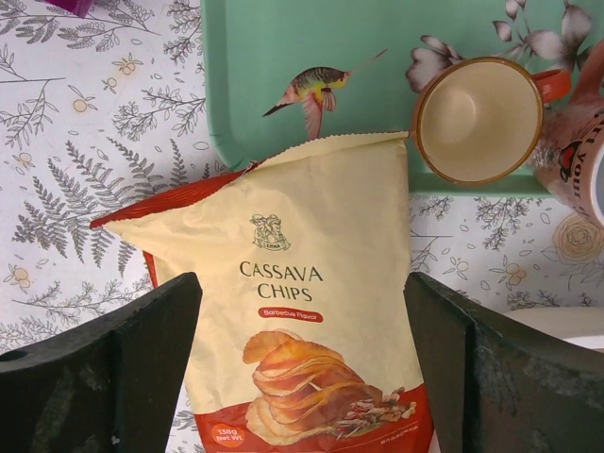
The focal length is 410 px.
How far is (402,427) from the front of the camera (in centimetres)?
31.4

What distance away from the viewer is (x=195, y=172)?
0.28 m

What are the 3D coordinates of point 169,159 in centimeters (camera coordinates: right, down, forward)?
(-9.0, -4.5, 27.8)

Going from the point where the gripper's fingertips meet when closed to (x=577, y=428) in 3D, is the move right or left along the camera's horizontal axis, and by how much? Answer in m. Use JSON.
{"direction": "right", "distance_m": 0.040}

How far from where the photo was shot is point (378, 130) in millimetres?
264

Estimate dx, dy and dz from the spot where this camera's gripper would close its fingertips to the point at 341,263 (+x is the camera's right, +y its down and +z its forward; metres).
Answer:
(0.024, 0.003, 0.102)

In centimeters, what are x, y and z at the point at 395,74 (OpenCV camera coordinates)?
(5.8, -9.4, 25.3)

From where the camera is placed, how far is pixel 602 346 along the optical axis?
0.22 m

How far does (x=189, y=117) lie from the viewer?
0.27 metres

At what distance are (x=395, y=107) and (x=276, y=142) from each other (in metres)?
0.08

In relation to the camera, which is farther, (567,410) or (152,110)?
(152,110)

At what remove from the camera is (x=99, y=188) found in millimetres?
285

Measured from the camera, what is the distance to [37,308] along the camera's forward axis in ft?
1.03

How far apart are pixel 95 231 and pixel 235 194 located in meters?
0.12

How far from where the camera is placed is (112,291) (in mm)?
309

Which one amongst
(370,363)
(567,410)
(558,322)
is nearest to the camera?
(567,410)

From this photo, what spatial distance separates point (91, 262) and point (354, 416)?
0.23m

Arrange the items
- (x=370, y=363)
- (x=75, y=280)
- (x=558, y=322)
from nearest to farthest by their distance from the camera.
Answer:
1. (x=558, y=322)
2. (x=370, y=363)
3. (x=75, y=280)

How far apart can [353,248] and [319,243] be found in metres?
0.02

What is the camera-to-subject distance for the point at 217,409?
31.4 centimetres

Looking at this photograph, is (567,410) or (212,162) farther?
(212,162)

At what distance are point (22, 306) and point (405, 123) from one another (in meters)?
0.32

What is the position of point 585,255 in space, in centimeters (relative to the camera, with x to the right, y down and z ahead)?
(20.4, 2.1, 29.0)

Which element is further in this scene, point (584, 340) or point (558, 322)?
point (558, 322)

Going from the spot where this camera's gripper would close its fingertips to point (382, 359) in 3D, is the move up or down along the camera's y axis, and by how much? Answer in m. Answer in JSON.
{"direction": "down", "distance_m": 0.071}

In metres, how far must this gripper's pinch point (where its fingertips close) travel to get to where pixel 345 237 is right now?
0.10

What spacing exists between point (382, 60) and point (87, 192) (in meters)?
0.22
